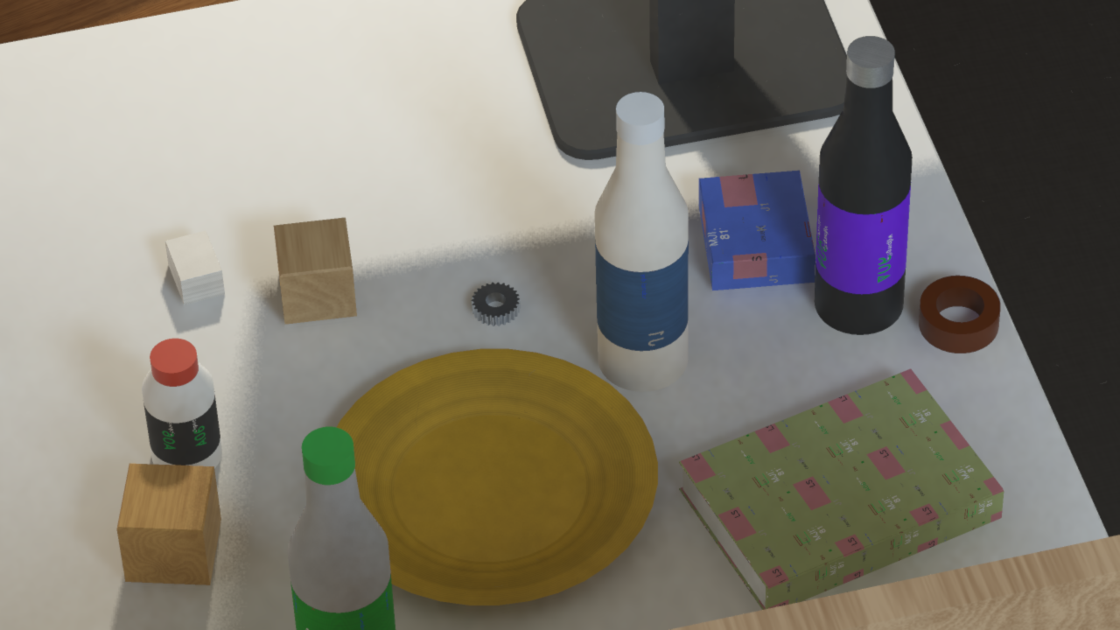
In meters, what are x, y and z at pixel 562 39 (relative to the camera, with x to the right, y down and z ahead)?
(0.002, -0.197, 2.820)

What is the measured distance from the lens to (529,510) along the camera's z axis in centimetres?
253.0

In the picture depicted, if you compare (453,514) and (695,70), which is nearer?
(453,514)

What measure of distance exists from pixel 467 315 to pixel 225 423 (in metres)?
0.184

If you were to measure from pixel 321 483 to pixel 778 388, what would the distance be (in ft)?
1.430

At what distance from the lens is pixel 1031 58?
3994 millimetres

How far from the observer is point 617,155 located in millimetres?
2478

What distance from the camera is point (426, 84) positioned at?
2806 millimetres

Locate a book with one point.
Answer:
(840,491)

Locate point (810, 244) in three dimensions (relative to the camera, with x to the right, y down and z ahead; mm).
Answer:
(169, -47, 2652)

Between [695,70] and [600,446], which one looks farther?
[695,70]

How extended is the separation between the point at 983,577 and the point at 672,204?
744 mm

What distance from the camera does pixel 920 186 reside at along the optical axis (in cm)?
272.5

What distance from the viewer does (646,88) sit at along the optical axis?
109.58 inches

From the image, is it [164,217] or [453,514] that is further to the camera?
[164,217]

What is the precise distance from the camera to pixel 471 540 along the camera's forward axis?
8.248ft

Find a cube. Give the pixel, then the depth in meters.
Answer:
(315, 270), 2.617 meters

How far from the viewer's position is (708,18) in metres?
2.751

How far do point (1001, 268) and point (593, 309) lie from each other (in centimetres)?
121.2
